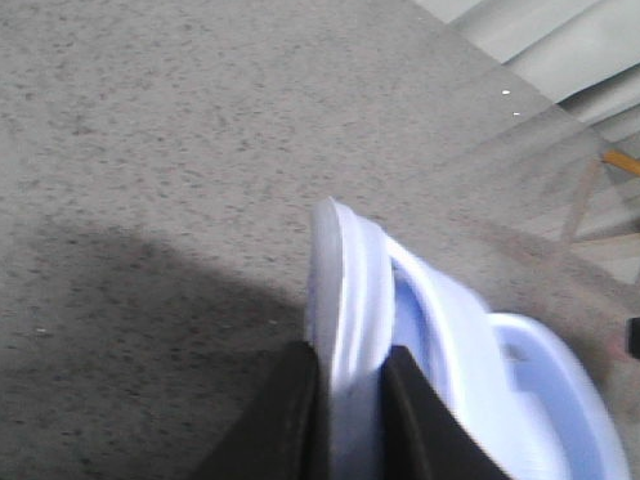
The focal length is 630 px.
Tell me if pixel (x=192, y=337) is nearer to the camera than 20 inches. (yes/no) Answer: Yes
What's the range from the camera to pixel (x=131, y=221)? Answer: Close to 257 millimetres.
